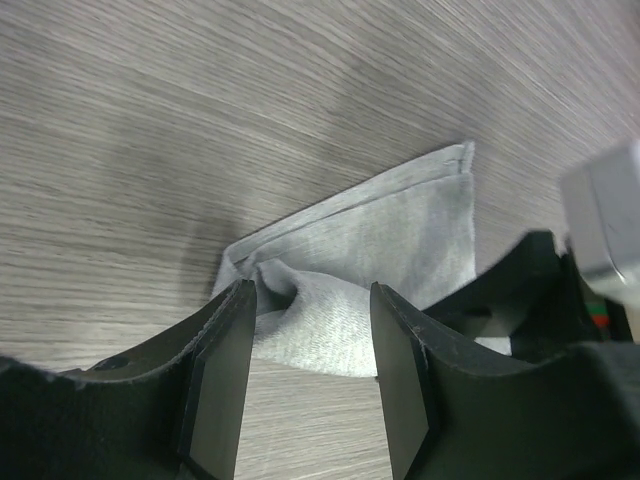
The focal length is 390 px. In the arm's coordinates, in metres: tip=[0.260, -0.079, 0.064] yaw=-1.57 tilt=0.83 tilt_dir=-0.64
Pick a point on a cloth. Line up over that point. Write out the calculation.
Cloth: at (396, 230)
Where the gripper would land: (253, 257)
Offset right in the image ≈ 0.095 m
Offset up in the image ≈ 0.003 m
Image right, in the arm's axes = (cos(yaw), sin(yaw)) = (cos(-1.57), sin(-1.57)) = (0.001, -1.000)
Image up, in the arm's axes = (-sin(yaw), cos(yaw)) = (1.000, 0.001)
Move = offset right × image right + offset up × image up = 0.095 × (0.001, -1.000) + 0.003 × (1.000, 0.001) = (0.003, -0.095) m
New position = tip + move = (0.260, -0.079) + (0.003, -0.095) = (0.263, -0.174) m
Distance to move = √(0.003² + (-0.095)²) = 0.095 m
Lined up before the move (within 0.02 m)? 0.095 ≥ 0.02, so no
